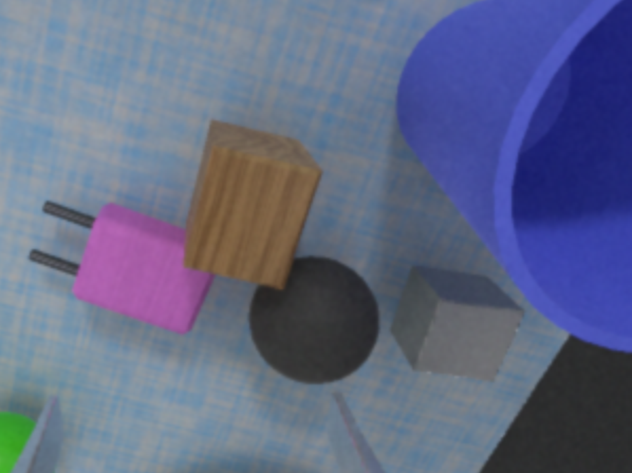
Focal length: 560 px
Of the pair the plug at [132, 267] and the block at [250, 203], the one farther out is the plug.
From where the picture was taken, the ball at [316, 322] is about 173 mm away.
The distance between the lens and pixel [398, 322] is 220 mm.
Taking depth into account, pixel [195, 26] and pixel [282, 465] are 180 mm apart.
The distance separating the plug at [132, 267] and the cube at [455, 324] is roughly 106 mm.
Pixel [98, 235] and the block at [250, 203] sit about 55 mm from each other.
